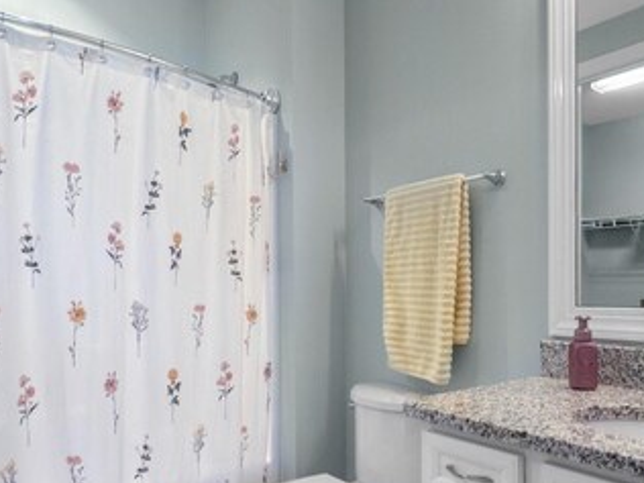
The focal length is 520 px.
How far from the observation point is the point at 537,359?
139 cm

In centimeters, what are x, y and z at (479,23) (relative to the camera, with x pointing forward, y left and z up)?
(162, -51, 68)

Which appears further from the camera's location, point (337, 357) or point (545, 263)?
point (337, 357)

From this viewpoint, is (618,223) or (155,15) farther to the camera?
(155,15)

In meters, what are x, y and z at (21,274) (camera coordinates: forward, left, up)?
(1.68, 0.84, -0.10)

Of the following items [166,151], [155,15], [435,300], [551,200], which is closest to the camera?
[551,200]

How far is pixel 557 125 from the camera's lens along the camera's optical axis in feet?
4.46

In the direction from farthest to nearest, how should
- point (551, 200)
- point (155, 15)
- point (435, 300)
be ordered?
point (155, 15)
point (435, 300)
point (551, 200)

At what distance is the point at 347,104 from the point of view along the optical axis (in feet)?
7.31

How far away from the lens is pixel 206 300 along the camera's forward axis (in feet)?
6.42

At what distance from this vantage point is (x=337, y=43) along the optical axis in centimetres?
225

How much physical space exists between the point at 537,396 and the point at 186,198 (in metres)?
1.36

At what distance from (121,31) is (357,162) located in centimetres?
133

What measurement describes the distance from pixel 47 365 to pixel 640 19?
6.24 feet

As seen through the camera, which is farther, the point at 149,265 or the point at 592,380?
the point at 149,265

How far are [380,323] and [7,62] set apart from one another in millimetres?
1410

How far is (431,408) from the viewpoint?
3.40 ft

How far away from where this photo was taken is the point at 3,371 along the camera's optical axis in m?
1.64

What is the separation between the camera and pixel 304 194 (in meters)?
2.13

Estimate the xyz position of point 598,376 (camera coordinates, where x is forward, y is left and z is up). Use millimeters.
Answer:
(1172, -691, -335)

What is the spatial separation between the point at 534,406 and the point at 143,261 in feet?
4.43

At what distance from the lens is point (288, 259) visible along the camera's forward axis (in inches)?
82.9

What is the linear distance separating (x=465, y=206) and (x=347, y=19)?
1.10 metres
